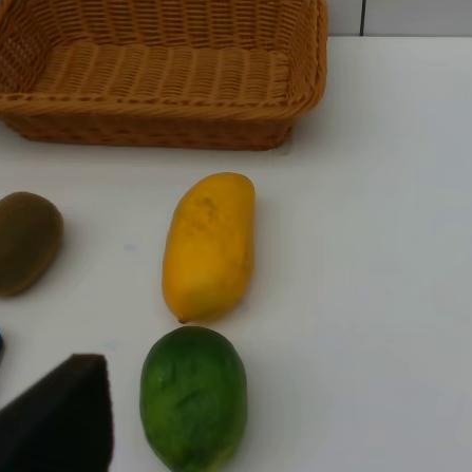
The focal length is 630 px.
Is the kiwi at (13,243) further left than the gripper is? yep
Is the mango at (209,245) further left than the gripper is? yep
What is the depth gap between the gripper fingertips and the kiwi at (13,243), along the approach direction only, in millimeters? 292 millimeters
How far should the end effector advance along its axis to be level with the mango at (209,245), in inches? 10.6 inches
